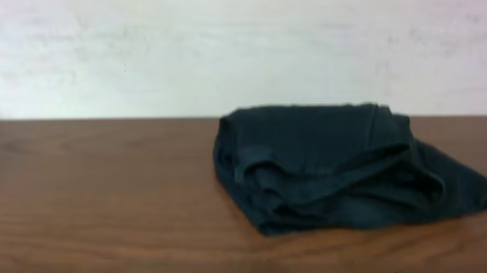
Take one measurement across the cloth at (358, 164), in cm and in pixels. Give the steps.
Real size ≈ 28.9 cm
Opposite edges: (215, 174), (452, 158)
Apparent size = √((452 − 215)² + (174 − 158)²) = 238 px
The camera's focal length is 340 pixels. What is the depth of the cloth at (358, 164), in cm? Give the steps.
Depth = focal length × real size / apparent size = 340 × 28.9 / 238 = 41.3 cm
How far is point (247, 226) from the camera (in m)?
0.36
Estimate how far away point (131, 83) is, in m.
0.58
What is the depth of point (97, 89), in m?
0.58
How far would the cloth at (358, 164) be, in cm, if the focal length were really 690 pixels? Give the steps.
Depth = focal length × real size / apparent size = 690 × 28.9 / 238 = 83.8 cm
